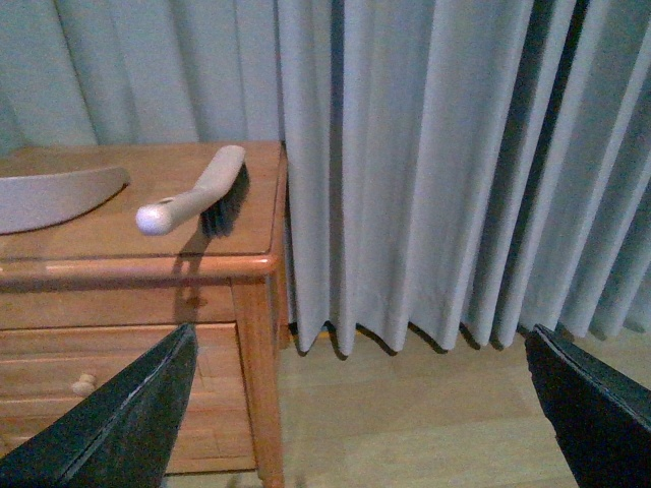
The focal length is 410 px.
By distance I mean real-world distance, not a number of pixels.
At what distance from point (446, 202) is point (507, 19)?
1.142 ft

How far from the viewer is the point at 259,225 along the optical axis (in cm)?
48.3

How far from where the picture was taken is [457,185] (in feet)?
2.721

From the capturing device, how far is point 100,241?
0.451m

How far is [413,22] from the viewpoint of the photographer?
669mm

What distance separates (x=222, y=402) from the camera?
555 millimetres

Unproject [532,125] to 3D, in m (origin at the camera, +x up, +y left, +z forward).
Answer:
(0.226, -0.378, 0.735)

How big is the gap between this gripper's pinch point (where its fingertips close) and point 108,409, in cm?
5.5

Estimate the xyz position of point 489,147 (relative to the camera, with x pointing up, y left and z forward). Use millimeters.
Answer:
(188, -305, 750)

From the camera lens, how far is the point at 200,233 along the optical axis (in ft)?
1.520

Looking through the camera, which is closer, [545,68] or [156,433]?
[156,433]

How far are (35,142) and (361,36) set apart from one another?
24.44 inches

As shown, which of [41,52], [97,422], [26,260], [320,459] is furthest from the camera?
[320,459]

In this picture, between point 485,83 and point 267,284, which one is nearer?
point 267,284

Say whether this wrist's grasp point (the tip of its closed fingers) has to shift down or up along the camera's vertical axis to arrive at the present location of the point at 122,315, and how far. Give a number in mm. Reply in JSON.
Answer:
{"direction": "down", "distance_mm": 53}

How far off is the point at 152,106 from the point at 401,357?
0.807 m

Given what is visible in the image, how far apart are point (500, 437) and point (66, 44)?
110.3cm

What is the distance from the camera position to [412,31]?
0.676m

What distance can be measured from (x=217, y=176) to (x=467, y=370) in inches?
32.66

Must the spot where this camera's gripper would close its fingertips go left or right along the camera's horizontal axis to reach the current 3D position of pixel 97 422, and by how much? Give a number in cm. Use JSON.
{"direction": "left", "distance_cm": 4.6}

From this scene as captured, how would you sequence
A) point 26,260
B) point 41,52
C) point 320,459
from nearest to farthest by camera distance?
point 26,260 → point 41,52 → point 320,459

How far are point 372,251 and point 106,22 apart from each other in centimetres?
66.1

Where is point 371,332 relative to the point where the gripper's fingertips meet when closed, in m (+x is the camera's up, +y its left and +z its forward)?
(-0.210, -0.120, 1.023)

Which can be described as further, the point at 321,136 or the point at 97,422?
the point at 321,136

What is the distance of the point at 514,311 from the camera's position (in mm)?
1002

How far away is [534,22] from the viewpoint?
2.177 feet

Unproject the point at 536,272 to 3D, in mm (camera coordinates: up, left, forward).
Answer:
(-60, -525, 1004)
